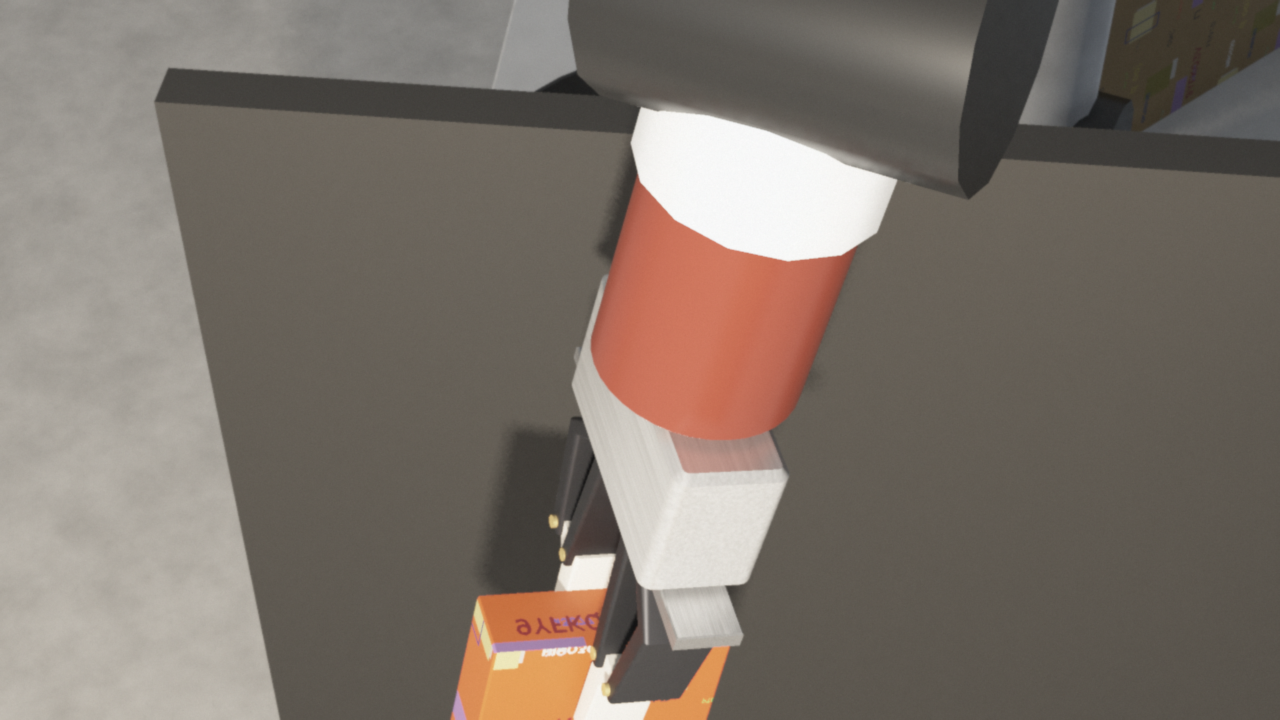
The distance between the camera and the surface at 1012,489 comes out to 92.0 centimeters.
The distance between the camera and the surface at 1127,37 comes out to 140.5 centimeters.
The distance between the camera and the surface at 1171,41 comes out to 144.5 centimeters.
